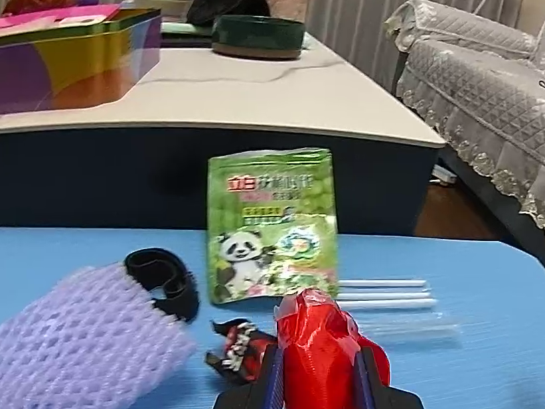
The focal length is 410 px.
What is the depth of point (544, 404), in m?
0.250
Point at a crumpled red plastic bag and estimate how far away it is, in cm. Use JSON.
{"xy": [321, 394], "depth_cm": 10.8}
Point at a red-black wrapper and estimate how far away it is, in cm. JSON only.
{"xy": [238, 350], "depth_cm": 22.9}
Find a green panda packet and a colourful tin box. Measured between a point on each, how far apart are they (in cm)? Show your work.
Green panda packet: at (271, 228), depth ≈ 31.1 cm
Colourful tin box: at (42, 68), depth ≈ 26.4 cm
Gap in the image plane ≈ 24.5 cm
Depth gap = 31.1 − 26.4 = 4.7 cm
Straight-line distance = √(gap in the image plane² + depth gap²) = √(24.5² + 4.7²) = 24.9 cm
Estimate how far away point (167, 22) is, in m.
0.633
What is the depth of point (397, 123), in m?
0.366
